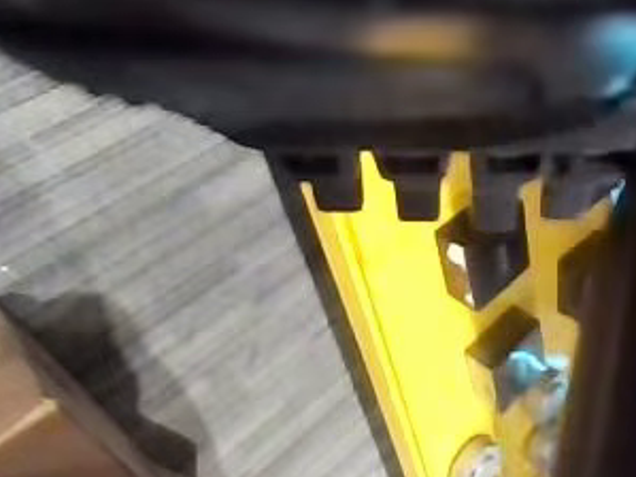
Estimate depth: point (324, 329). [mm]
1087 millimeters.

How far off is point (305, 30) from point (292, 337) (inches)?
40.1 inches.

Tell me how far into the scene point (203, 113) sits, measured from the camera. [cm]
6.8 centimeters.

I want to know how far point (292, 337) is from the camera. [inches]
41.6 inches.

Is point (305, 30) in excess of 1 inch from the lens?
Yep.

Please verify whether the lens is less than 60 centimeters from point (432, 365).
Nope.

